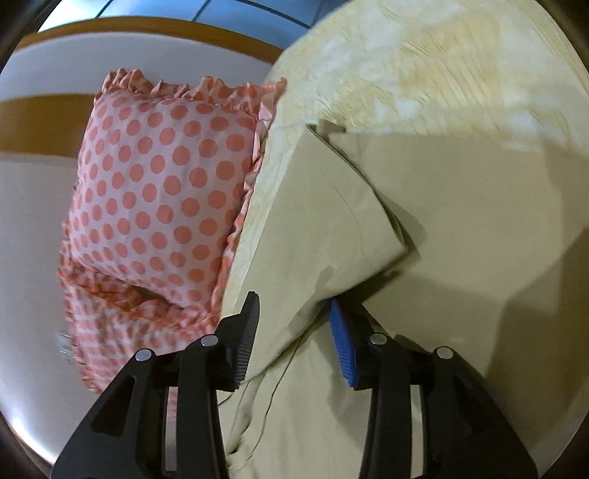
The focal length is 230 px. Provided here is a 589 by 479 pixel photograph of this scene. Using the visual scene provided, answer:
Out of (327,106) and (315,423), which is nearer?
(315,423)

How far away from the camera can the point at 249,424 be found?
207 mm

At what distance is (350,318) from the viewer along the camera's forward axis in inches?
3.61

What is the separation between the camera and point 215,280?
0.38m

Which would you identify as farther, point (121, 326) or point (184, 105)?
point (121, 326)

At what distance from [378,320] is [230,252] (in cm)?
28.5

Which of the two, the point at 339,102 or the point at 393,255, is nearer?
the point at 393,255

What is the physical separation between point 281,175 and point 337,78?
4.41 inches

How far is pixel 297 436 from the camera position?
127mm

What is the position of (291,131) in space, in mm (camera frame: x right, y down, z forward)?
(-2, -116, 225)

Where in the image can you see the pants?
(323,228)

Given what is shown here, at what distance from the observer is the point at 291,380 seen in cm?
15.1

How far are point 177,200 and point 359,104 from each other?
27.9 centimetres

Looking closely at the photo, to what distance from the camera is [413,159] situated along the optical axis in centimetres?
9.4

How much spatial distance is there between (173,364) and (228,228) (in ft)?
0.97

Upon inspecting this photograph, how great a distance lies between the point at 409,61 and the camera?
0.307 feet

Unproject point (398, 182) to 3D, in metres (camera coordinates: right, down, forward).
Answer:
(0.052, -0.028, 0.101)

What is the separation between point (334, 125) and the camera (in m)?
0.15

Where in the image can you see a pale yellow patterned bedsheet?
[424,63]

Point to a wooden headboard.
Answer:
[43, 113]
